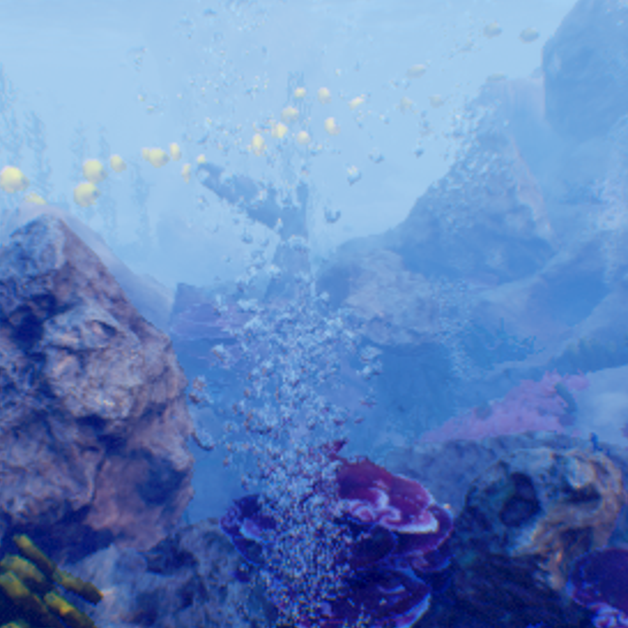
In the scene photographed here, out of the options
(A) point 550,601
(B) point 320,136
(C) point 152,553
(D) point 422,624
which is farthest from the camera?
(B) point 320,136

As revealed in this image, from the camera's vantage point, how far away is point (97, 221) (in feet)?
149

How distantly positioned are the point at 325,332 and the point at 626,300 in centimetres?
575

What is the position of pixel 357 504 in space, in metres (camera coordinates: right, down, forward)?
(0.24, 1.07, 4.09)

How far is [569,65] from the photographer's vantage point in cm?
2016

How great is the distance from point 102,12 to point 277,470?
49.6 metres

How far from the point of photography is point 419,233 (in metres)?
17.9

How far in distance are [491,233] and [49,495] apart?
538 inches

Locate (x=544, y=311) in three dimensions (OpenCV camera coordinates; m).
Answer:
(5.08, -0.02, 16.65)

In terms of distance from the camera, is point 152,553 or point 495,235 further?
point 495,235

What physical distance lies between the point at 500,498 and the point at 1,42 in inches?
2630

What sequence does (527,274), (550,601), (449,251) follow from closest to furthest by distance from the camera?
(550,601), (527,274), (449,251)

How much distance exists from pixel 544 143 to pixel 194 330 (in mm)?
16279

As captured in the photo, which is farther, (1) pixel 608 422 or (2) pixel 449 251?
(2) pixel 449 251

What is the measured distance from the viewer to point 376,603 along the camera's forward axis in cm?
397

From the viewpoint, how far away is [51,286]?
5644 mm

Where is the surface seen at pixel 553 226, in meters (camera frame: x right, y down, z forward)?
(5.83, -2.11, 18.47)

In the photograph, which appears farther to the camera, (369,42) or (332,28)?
(369,42)

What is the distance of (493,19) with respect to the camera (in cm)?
6012

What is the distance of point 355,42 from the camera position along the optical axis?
73.1m

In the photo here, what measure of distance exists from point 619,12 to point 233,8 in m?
32.2

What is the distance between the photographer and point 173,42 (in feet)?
161

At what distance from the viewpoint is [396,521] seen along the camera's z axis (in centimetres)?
396
